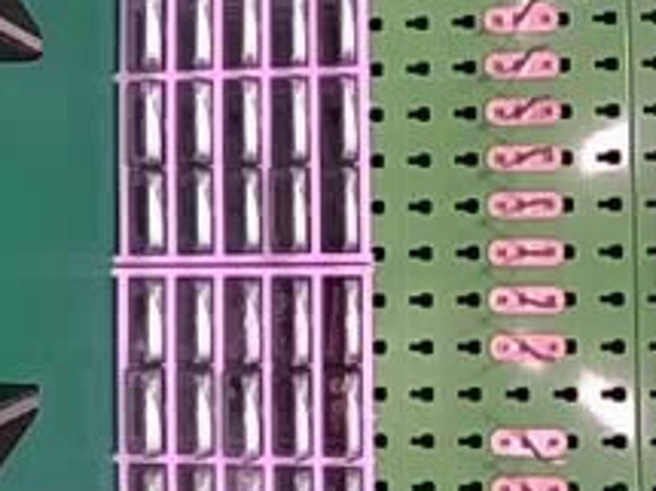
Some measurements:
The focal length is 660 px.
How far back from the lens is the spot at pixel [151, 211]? Roughly 56.6 centimetres from the viewpoint.
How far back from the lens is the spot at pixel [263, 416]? Roughly 55.8 centimetres from the viewpoint.
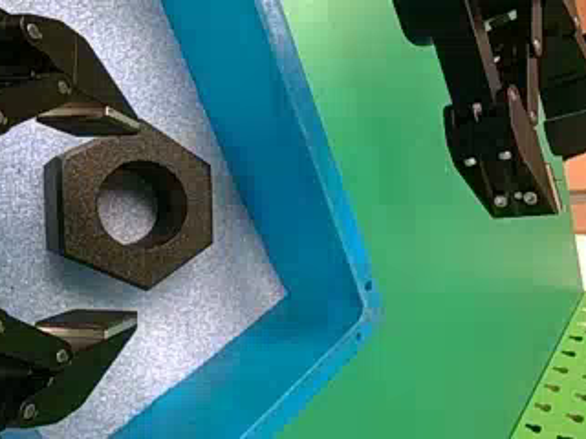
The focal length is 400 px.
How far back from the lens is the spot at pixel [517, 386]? Roughly 67.1 centimetres from the viewpoint.
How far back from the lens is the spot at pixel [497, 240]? Roughly 61.6 centimetres from the viewpoint.
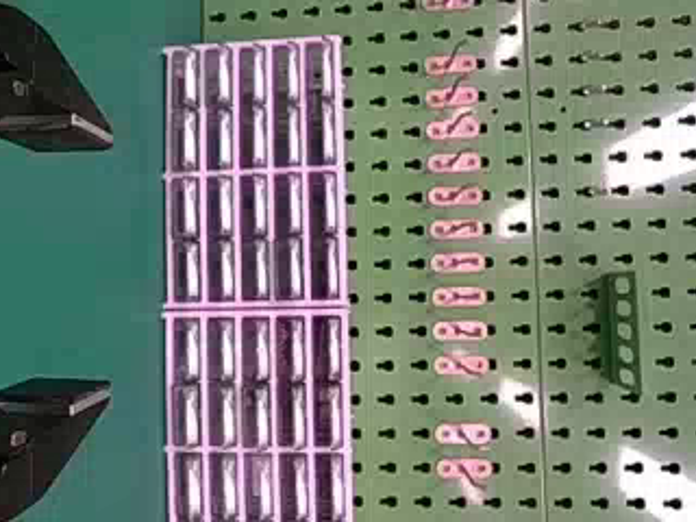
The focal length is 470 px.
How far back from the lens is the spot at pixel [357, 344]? Roughly 69.9 centimetres from the viewpoint.
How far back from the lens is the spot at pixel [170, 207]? Roughly 55.9 centimetres from the viewpoint.
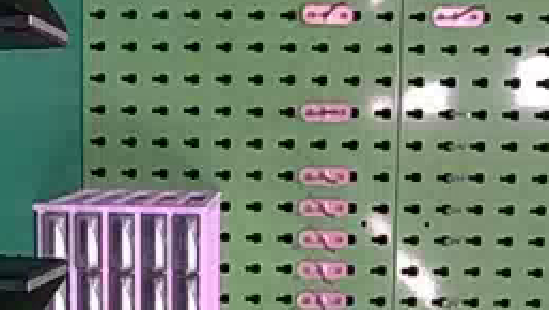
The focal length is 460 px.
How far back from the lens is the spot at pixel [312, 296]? Roughly 73.7 centimetres from the viewpoint.
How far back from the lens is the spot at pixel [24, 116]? Roughly 71.6 centimetres from the viewpoint.
